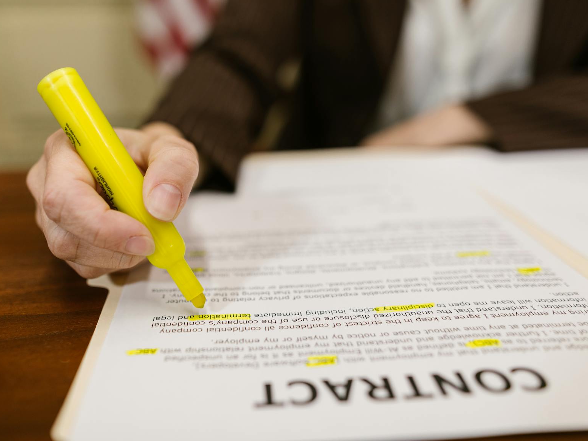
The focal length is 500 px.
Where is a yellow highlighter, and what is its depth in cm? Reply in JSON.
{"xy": [114, 170], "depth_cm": 21.3}
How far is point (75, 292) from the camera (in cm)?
24.3
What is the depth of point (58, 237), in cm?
22.3
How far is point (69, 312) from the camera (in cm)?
22.8
